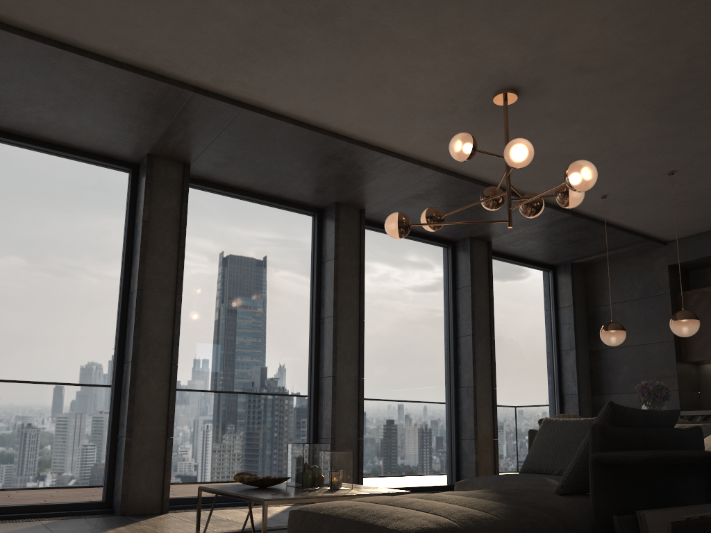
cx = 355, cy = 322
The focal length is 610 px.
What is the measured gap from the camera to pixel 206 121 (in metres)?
4.73

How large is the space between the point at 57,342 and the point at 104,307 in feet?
1.54

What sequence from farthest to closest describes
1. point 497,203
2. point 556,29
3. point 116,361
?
point 116,361 → point 497,203 → point 556,29

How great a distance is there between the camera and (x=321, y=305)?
20.8ft

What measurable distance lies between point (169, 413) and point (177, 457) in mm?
512

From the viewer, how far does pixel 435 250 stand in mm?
7438

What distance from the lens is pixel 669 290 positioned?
7.56 m

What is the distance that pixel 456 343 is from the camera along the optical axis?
7358 millimetres

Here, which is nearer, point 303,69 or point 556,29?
point 556,29

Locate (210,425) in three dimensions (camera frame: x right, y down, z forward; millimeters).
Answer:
(-1317, 928, 5552)

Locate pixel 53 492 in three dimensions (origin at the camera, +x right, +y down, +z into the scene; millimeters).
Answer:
(-2348, 1321, 4772)

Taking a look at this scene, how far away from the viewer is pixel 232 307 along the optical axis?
19.2 feet

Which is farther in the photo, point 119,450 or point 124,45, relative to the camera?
point 119,450

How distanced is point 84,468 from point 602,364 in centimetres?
643

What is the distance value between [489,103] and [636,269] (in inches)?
175

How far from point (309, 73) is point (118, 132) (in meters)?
1.76

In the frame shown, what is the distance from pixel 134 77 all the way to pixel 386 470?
4436 millimetres

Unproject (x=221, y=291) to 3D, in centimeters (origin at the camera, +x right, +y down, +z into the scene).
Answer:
(-127, -30, 580)

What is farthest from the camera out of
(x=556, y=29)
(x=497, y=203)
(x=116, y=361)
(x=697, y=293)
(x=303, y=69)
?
(x=697, y=293)

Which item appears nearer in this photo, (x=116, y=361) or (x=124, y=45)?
(x=124, y=45)

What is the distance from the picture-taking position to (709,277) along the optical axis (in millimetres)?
7665

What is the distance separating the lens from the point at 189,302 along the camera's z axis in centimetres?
561

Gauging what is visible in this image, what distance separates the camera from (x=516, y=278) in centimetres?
821
